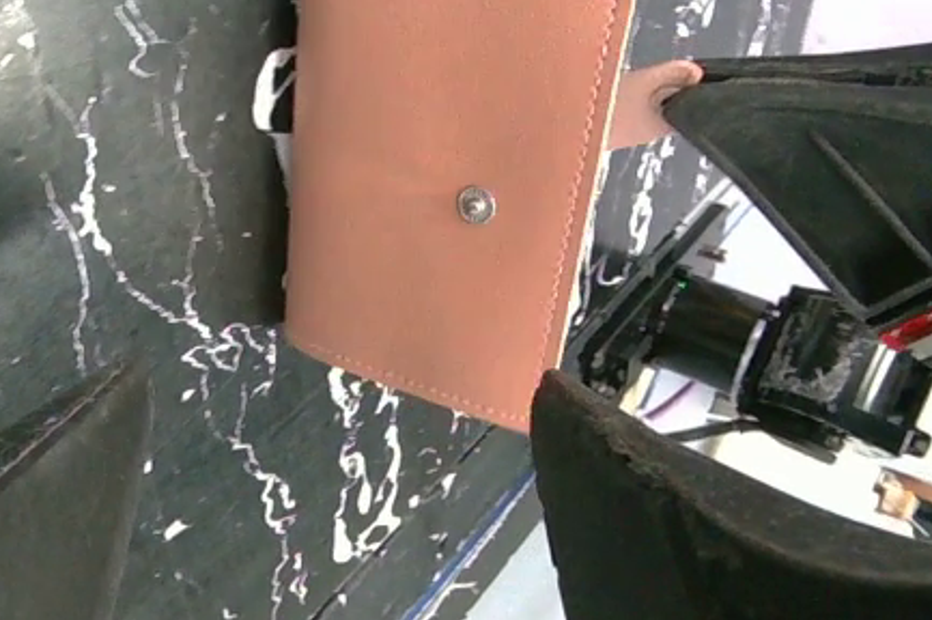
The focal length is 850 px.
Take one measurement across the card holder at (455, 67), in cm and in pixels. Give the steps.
Physical span ≈ 7.3 cm
Edge pixels: (294, 147), (590, 203)
Span in the image = sqrt((590 - 294)^2 + (203 - 147)^2) = 301 px
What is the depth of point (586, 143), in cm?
17.5
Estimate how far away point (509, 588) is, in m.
0.504
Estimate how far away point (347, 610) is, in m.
0.343
